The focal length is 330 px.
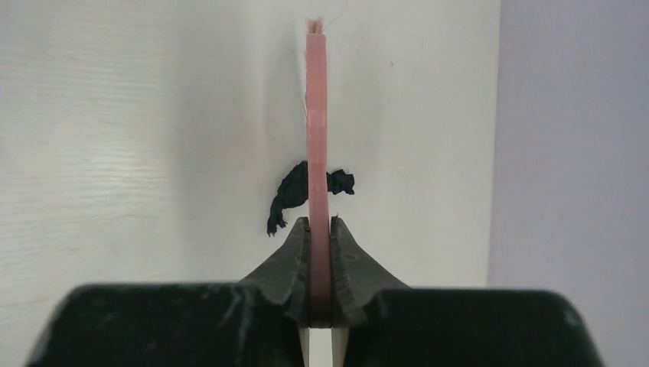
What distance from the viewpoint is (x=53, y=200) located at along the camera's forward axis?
9.26 inches

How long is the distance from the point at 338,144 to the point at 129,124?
0.184 meters

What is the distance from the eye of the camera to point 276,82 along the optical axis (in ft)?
0.983

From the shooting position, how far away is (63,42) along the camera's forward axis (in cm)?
22.9

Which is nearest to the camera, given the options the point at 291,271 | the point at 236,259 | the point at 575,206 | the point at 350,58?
the point at 291,271

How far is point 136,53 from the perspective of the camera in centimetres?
24.9

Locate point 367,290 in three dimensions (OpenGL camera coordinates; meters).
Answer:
(0.009, -0.023, -0.071)

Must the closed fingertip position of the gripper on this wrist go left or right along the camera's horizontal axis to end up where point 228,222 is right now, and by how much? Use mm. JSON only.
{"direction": "left", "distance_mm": 84}

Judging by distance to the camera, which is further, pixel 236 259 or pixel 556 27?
pixel 556 27

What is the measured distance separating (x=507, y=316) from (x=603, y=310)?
442mm

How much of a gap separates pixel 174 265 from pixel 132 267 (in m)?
0.032

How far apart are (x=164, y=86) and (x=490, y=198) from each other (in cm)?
41.3

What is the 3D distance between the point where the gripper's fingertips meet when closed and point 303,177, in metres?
0.172

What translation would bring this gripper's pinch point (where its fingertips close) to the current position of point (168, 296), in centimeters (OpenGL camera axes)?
(-1.5, 0.7, 11.6)

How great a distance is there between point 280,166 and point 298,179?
0.070ft

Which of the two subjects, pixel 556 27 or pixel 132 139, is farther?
pixel 556 27

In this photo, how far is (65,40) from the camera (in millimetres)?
229

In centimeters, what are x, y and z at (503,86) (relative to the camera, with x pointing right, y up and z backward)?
(23.3, 13.2, -42.9)

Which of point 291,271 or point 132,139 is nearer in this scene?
point 291,271

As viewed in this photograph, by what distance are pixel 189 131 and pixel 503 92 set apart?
388mm

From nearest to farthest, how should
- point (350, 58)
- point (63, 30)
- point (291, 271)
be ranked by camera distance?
point (291, 271), point (63, 30), point (350, 58)

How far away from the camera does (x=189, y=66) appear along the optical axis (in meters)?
0.266

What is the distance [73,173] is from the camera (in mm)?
239

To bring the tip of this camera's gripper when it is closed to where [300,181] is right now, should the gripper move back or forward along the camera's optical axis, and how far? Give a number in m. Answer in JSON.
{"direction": "forward", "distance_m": 0.168}

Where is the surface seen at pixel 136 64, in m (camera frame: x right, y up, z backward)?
(-0.143, 0.093, -0.249)

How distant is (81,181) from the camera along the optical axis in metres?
0.241

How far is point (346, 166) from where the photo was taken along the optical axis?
0.342 metres
